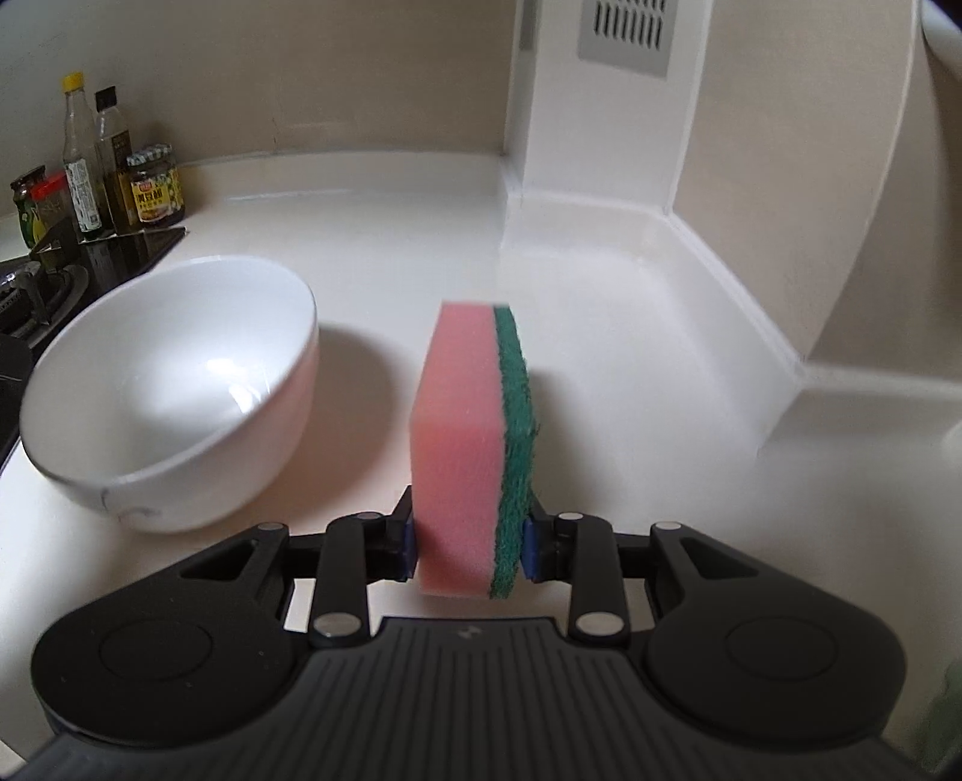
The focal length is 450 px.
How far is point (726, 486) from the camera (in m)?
0.213
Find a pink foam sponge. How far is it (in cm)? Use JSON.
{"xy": [460, 444], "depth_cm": 10.6}
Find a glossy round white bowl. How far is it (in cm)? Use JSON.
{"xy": [174, 384], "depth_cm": 22.2}
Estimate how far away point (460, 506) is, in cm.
10.9
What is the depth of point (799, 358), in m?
0.209
